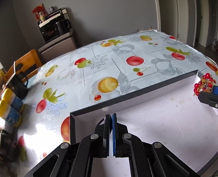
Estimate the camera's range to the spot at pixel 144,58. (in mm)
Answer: Around 286 millimetres.
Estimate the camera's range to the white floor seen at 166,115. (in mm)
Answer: Around 148 millimetres.
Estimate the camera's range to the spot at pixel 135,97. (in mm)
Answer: Around 164 millimetres.
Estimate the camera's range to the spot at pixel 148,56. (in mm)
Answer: Around 290 millimetres.
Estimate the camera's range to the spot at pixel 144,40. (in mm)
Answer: Around 392 millimetres.
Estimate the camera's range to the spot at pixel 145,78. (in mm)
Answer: Around 227 millimetres.
